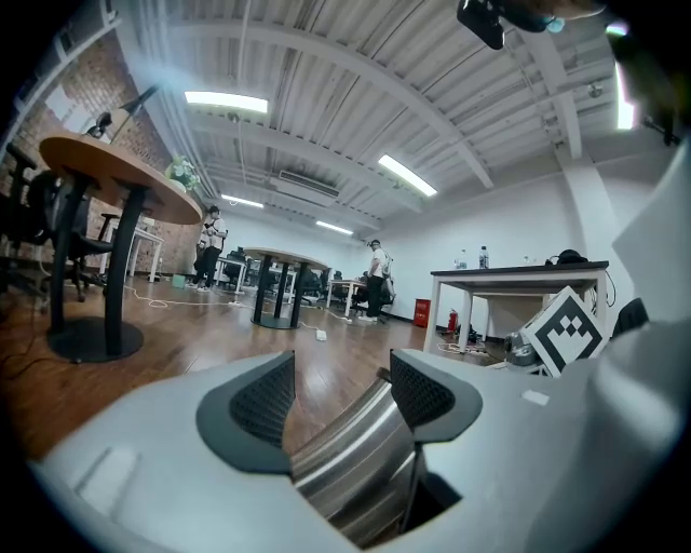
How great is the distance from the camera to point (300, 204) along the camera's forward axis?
15.261ft

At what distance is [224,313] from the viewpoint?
1546 mm

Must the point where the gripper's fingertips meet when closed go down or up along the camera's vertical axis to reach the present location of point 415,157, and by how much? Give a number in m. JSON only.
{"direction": "up", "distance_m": 2.143}

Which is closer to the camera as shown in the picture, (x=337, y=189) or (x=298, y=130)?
(x=298, y=130)

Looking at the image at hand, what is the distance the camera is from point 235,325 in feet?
4.200

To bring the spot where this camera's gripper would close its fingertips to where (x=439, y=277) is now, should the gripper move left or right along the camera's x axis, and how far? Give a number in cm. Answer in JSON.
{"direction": "right", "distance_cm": 76.0}

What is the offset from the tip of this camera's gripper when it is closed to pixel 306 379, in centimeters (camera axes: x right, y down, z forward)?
(-20.3, 49.3, 61.6)

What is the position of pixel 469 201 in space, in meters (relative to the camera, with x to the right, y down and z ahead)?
(2.490, -1.419, 2.631)

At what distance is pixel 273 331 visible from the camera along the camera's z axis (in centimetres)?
141.1

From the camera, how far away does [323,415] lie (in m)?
0.487

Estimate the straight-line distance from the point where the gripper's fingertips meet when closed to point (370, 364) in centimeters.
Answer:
111.4

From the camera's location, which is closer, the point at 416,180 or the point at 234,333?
the point at 234,333

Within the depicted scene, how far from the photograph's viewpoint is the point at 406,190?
3.418m

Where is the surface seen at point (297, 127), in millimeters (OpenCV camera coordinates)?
(-792, -2433, 2143)

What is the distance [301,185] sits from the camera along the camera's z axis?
3.293m

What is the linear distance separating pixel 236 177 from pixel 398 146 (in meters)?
3.630

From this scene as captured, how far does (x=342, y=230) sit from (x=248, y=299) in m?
3.455

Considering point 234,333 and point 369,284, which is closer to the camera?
point 234,333

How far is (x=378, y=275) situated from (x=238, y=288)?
316.3 cm

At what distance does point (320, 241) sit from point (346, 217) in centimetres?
127.8

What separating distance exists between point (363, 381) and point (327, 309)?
3276 millimetres

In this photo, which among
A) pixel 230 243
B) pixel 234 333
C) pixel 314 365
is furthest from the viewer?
pixel 230 243

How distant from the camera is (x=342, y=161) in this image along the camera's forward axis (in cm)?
272.1

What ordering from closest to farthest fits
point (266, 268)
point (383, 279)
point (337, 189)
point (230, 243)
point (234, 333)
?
point (234, 333) → point (266, 268) → point (383, 279) → point (337, 189) → point (230, 243)

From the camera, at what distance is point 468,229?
2645 millimetres

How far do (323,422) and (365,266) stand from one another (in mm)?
5458

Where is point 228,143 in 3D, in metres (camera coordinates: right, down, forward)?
(-2.284, -2.545, 2.270)
